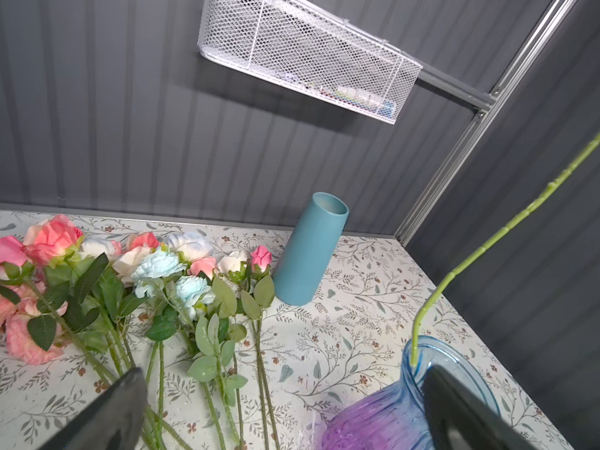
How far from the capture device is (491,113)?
79.8 centimetres

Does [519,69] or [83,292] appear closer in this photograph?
[83,292]

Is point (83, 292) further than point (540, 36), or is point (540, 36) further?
point (540, 36)

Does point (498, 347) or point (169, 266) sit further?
point (498, 347)

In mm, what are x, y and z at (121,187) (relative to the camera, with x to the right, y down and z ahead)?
(-391, -76, 589)

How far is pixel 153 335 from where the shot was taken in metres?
0.395

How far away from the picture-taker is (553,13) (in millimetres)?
690

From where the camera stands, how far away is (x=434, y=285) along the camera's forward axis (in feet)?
2.779

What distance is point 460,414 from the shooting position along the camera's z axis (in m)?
0.078

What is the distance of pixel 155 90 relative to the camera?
50.5 cm

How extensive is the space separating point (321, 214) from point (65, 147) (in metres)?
0.496

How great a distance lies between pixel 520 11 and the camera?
0.676 m

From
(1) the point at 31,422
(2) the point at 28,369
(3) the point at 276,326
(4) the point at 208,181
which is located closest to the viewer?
(1) the point at 31,422

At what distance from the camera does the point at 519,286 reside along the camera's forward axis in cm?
73.4

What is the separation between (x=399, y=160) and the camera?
834 mm

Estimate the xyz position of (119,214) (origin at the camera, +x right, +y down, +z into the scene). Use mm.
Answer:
(-396, -22, 593)

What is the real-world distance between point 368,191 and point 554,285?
475mm

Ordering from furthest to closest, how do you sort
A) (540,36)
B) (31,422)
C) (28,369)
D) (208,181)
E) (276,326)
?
(540,36)
(208,181)
(276,326)
(28,369)
(31,422)

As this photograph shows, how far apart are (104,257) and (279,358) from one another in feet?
1.031

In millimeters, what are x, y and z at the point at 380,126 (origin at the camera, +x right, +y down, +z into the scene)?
(206, -238, 737)

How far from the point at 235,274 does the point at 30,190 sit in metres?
0.438

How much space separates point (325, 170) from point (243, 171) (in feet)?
0.733

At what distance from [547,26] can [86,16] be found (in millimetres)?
977
